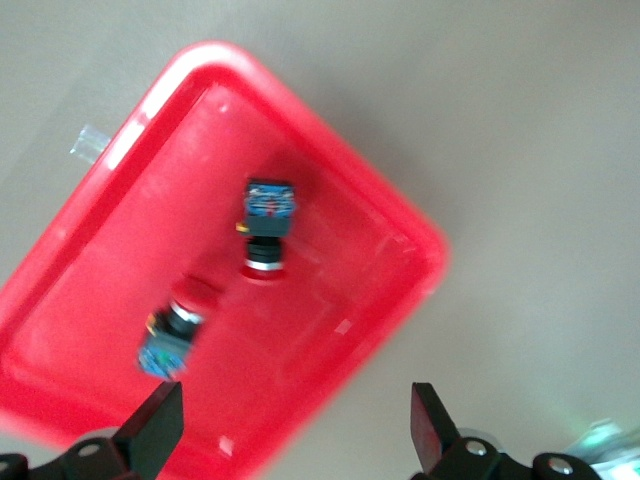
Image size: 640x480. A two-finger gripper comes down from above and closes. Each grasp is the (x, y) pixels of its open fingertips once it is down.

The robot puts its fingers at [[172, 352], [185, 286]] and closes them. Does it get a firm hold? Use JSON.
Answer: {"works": false, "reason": "too_narrow"}

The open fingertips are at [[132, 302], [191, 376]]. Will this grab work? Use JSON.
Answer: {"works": true}

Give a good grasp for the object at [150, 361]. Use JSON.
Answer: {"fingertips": [[140, 308], [205, 341]]}

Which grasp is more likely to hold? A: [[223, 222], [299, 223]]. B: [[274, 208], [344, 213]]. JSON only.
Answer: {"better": "A", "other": "finger_hits_object"}

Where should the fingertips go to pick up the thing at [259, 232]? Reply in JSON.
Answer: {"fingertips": [[228, 202], [302, 206]]}

